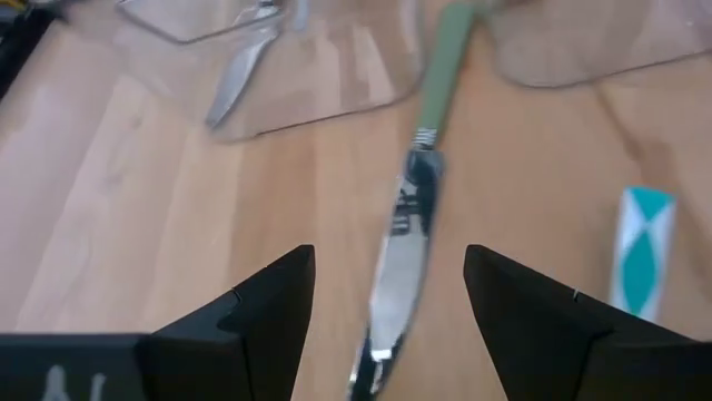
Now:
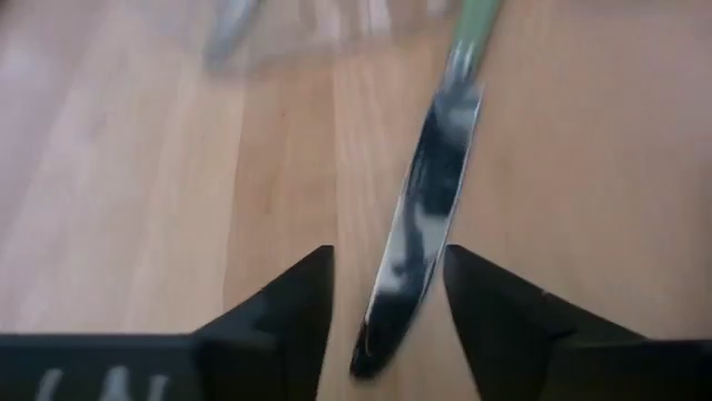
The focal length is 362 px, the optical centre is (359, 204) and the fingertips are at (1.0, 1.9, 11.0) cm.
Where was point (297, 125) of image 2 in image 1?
[285, 185]
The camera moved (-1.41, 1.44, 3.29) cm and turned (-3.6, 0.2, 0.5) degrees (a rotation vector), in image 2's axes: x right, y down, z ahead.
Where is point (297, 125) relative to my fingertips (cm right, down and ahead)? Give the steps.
In image 1: (285, 185)
Lens distortion: small
Corrected for the turn = (285, 185) rotated by (3.6, -0.2, -0.5) degrees = (283, 163)
Disparity in y = 163 − 125 = 38 px
Pixels from centre = 163 − 204 = -41 px
Depth = (focal length × move down − pixels from centre × move ahead) ÷ disparity = (362 × 1.44 − (-41) × 3.29) ÷ 38 = (521.28 − (-134.89)) ÷ 38 = 656.17 ÷ 38 = 17.3 cm
Right of the camera = (x − centre x) × depth ÷ focal length = (297 − 359) × 17.3 ÷ 362 = -3.0 cm
Down from the camera = (y − centre y) × depth ÷ focal length = (125 − 204) × 17.3 ÷ 362 = -3.8 cm
From the fingertips = (right, down, depth) − fingertips = (-3.0, -3.8, 17.3) − (1.0, 1.9, 11.0) = (-4.0, -5.7, 6.3) cm
If I closed now, would that point be between the fingertips? no
